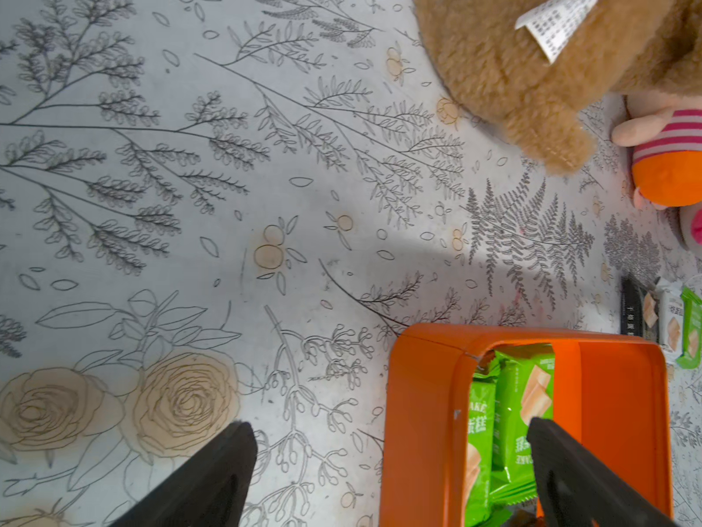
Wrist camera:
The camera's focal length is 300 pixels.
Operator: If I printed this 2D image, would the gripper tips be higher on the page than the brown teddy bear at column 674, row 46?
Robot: No
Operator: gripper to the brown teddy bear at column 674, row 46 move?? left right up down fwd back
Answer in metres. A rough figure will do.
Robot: Right 0.20 m, up 0.12 m and forward 0.18 m
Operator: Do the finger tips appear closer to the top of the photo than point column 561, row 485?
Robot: Yes
